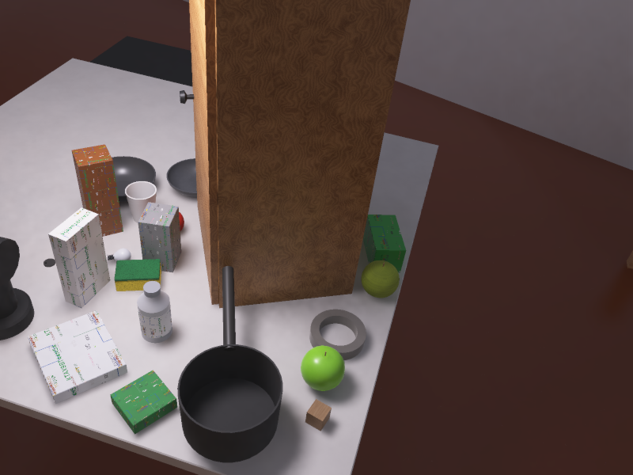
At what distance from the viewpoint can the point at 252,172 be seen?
40.05 inches

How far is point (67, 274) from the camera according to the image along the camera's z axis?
113.2cm

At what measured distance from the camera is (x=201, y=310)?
1.212 m

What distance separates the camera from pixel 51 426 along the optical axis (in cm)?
181.7

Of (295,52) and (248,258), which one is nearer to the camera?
(295,52)

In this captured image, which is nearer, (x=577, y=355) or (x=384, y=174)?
(x=384, y=174)

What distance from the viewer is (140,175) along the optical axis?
4.945ft

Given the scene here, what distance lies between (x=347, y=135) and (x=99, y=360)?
0.592 metres

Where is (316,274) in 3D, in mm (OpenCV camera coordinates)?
(-1, 75, 1223)

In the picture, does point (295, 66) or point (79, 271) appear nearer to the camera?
point (295, 66)

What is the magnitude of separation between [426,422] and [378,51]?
1390mm

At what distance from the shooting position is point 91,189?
125.6cm

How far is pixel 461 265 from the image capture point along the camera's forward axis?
255.1 cm

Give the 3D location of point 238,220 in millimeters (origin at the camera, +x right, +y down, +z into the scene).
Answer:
(-141, -31, 1080)

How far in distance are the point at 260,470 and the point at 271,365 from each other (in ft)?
0.552

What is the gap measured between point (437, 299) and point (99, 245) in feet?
5.033

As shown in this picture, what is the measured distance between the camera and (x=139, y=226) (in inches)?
47.47
